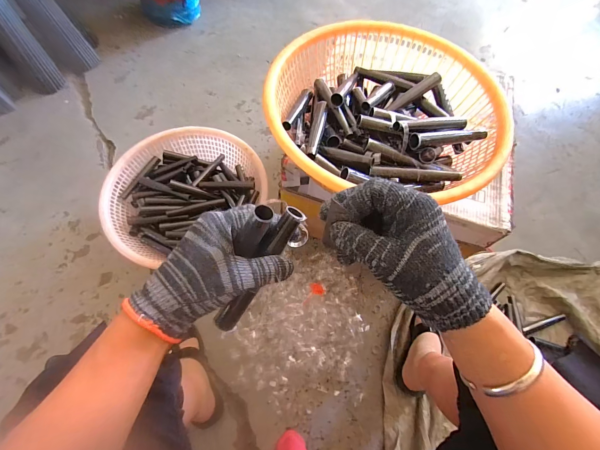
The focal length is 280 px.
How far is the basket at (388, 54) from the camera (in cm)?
50.7
